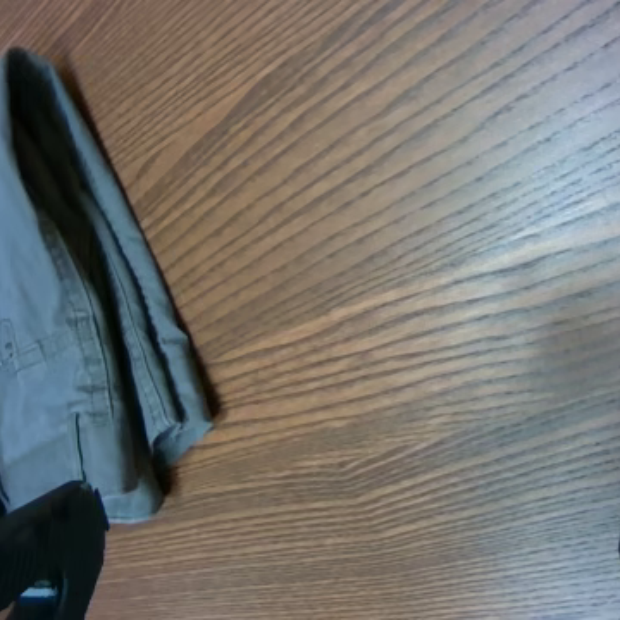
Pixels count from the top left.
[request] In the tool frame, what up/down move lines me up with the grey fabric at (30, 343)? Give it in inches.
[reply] down 3.5 inches
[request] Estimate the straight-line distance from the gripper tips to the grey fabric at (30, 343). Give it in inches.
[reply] 12.4 inches
